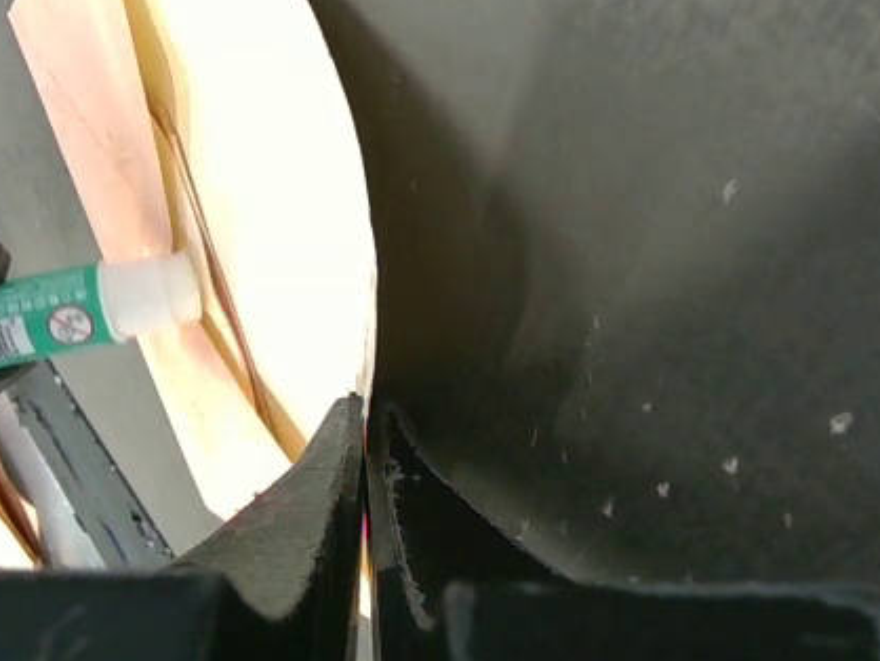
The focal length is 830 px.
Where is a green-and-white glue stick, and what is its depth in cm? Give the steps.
Pixel: (36, 316)
Edge pixels: (9, 283), (26, 361)
Apparent size = √((26 − 9)² + (361 − 283)²) = 80 px
True size ≈ 1.8 cm
Depth = focal length × true size / apparent size = 830 × 1.8 / 80 = 18.7 cm
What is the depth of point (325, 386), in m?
0.16
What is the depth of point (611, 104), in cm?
8.7
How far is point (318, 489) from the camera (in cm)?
10.4
